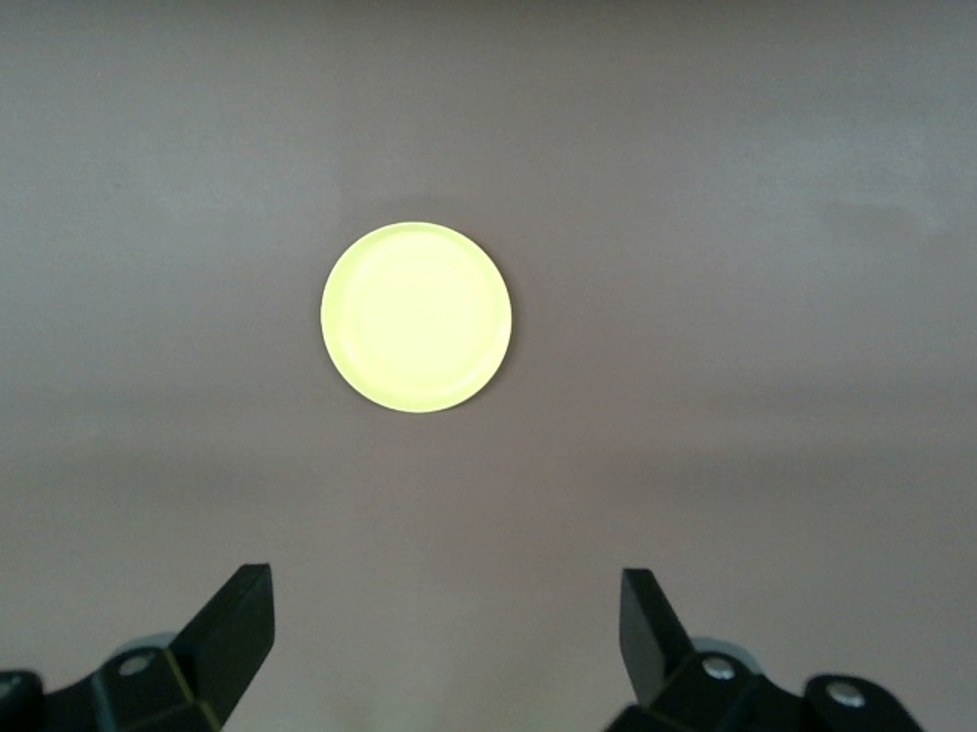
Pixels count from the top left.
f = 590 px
Do you know how far the fingertips are from the yellow plate at column 415, row 317? Report lengths in centimeters. A rough figure will do. About 44 centimeters.
